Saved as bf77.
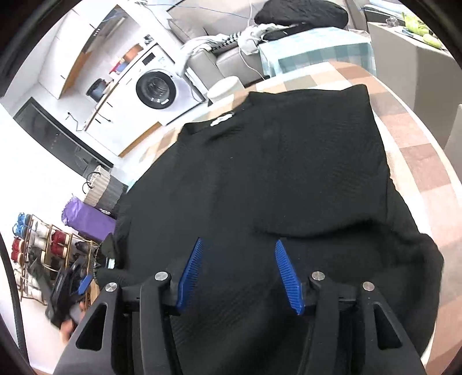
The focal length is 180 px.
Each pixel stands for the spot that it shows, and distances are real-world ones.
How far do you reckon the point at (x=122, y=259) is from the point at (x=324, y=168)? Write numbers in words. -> thirty-nine centimetres
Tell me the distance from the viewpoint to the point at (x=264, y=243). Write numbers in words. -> eighteen centimetres
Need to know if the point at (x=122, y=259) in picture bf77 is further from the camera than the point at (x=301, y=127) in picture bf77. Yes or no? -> yes
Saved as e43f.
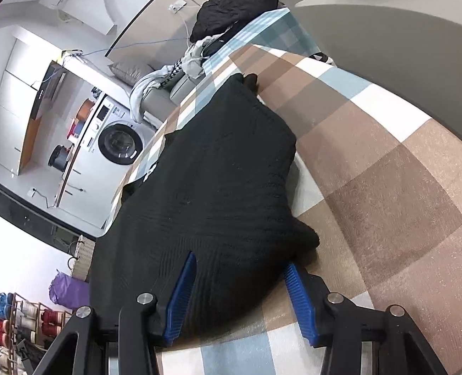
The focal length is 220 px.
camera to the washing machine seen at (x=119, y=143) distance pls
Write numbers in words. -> two hundred six centimetres
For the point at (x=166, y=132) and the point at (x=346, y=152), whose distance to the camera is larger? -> the point at (x=166, y=132)
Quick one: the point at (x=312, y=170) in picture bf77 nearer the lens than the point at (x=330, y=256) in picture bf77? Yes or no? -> no
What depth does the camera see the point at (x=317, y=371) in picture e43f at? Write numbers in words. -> seven centimetres
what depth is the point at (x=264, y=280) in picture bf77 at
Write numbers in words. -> sixteen centimetres
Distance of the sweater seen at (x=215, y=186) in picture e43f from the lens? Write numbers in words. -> nineteen centimetres
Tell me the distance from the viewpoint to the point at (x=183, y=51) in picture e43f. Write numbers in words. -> one hundred ninety-eight centimetres
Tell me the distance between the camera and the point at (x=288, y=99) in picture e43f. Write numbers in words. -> twenty-one centimetres
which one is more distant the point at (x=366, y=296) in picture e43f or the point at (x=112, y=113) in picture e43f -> the point at (x=112, y=113) in picture e43f
